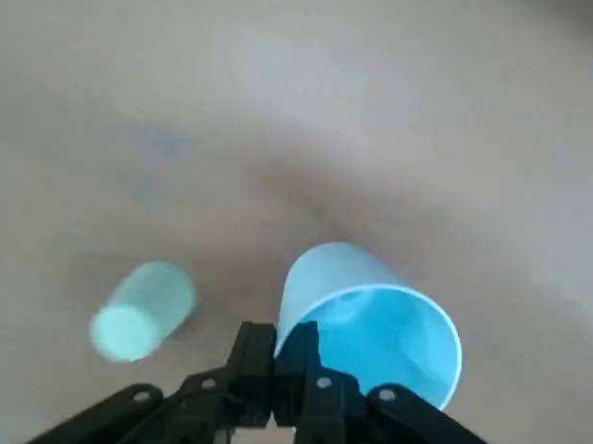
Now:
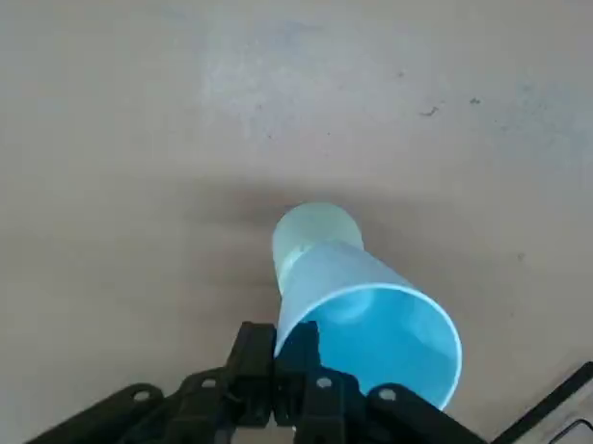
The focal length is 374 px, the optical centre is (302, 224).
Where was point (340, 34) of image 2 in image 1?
[207, 153]
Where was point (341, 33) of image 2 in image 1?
[208, 153]
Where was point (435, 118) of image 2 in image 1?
[265, 232]
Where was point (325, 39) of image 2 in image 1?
[195, 154]
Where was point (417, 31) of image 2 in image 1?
[264, 167]
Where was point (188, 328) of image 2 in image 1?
[49, 327]
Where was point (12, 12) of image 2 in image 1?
out of view
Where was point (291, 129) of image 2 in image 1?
[157, 209]
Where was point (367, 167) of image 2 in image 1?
[208, 252]
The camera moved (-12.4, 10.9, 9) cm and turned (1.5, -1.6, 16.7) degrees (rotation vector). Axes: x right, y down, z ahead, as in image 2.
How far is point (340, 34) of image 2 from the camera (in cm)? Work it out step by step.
Same point in image 1: (207, 153)
Lens distortion: small
Without the rotation = (207, 153) rotated by (-1.5, 1.6, -16.7) degrees = (203, 192)
Disparity in y = 192 - 34 = 158 px
Pixels from centre = 192 - 224 = -32 px
Depth = (focal length · move down - pixels from centre · move ahead) / disparity = (374 · 10.9 - (-32) · 9) / 158 = (4076.6 - (-288)) / 158 = 4364.6 / 158 = 27.6 cm
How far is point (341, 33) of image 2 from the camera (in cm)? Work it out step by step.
Same point in image 1: (208, 153)
Lens distortion: small
Without the rotation = (208, 153) rotated by (-1.5, 1.6, -16.7) degrees = (204, 192)
Disparity in y = 192 - 33 = 159 px
Pixels from centre = 192 - 224 = -32 px
Depth = (focal length · move down - pixels from centre · move ahead) / disparity = (374 · 10.9 - (-32) · 9) / 159 = (4076.6 - (-288)) / 159 = 4364.6 / 159 = 27.5 cm
